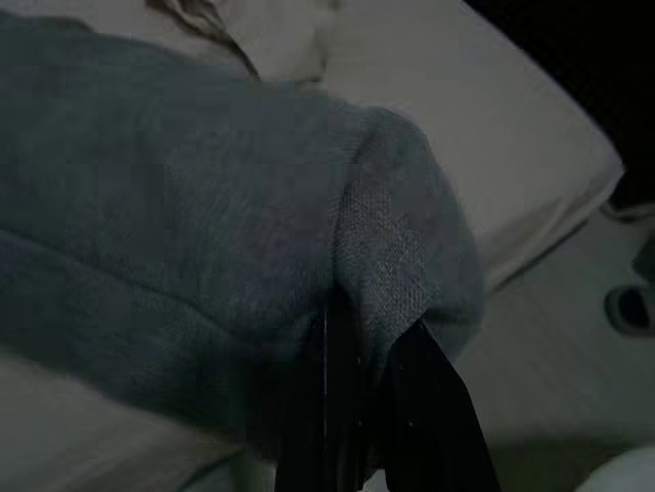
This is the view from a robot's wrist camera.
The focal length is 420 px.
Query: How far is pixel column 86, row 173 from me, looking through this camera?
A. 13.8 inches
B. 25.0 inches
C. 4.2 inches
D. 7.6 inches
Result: C. 4.2 inches
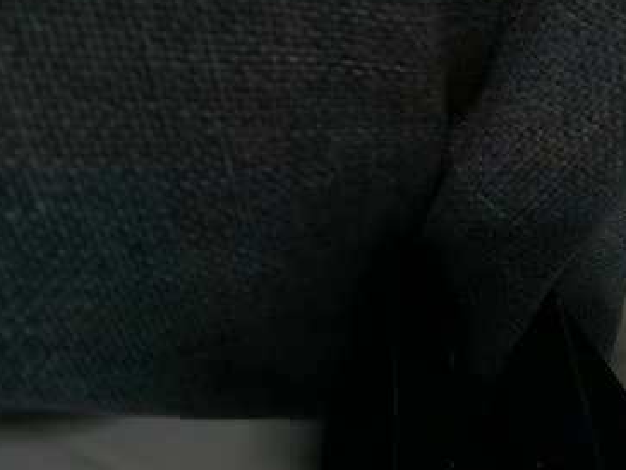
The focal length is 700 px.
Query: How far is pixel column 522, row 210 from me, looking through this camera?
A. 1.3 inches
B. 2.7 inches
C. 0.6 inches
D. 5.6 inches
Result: B. 2.7 inches
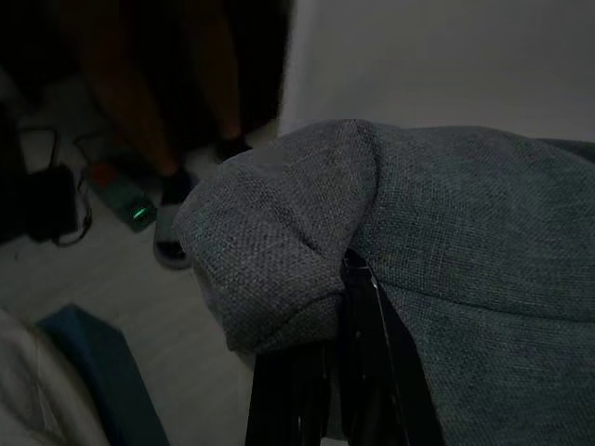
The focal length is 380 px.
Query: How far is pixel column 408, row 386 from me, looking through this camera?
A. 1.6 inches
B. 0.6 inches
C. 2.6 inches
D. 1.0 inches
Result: C. 2.6 inches
